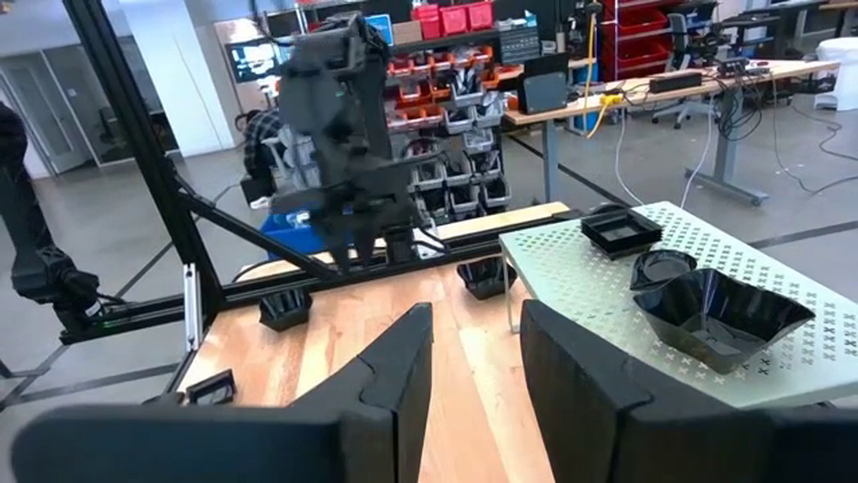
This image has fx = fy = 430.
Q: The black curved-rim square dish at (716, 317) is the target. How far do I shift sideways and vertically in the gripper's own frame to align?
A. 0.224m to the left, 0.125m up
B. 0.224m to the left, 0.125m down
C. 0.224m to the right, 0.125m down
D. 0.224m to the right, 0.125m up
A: C
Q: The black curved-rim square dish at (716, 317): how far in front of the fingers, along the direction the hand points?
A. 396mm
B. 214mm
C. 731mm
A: B
